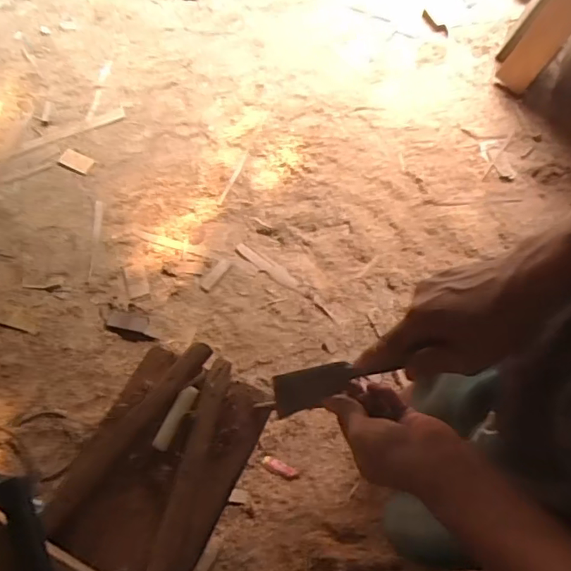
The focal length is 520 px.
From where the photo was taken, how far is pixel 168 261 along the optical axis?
4.564 feet

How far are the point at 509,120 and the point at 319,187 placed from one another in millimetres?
605

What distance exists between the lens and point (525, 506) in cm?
36.4

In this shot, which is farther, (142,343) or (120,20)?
(120,20)

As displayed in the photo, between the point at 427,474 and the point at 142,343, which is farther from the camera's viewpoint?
the point at 142,343

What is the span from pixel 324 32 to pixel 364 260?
838 mm

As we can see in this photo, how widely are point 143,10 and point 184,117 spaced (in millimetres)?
458

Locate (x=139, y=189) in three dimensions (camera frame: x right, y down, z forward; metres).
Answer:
(-0.412, -0.273, 1.480)

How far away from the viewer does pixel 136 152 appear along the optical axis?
4.998 ft

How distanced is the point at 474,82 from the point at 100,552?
64.77 inches

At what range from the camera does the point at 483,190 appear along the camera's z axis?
1.48 metres

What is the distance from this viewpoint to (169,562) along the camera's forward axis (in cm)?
48.7

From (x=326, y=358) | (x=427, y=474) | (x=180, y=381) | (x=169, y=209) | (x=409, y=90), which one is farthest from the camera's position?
(x=409, y=90)

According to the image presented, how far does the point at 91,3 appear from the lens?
1.71 meters

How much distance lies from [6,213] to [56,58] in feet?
1.86

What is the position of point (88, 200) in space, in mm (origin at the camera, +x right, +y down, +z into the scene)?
(-541, -233, 1436)

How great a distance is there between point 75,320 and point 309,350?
58.3cm

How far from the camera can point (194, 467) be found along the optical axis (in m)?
0.52

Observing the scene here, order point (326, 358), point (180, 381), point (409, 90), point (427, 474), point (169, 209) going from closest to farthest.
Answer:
1. point (427, 474)
2. point (180, 381)
3. point (326, 358)
4. point (169, 209)
5. point (409, 90)

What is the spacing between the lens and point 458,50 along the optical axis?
1690 mm

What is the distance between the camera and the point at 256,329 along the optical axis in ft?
4.31

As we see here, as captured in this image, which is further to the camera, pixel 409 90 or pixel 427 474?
pixel 409 90

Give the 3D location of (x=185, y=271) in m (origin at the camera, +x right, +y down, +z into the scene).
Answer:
(-0.264, -0.038, 1.375)
